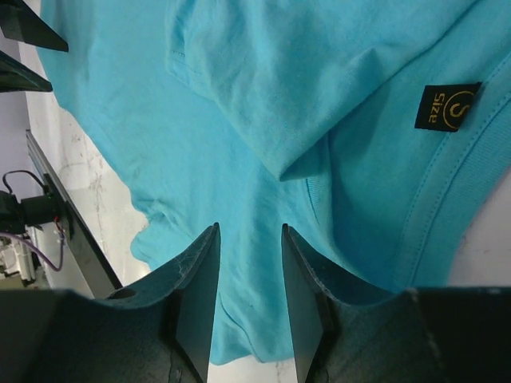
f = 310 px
<question>Could you work out the 3D offset from the gripper's fingertips to the black label? Three numbers please, in millimetres, along the camera axes: x forward, y right, z up.</question>
<answer>(-37, 71, 52)</answer>
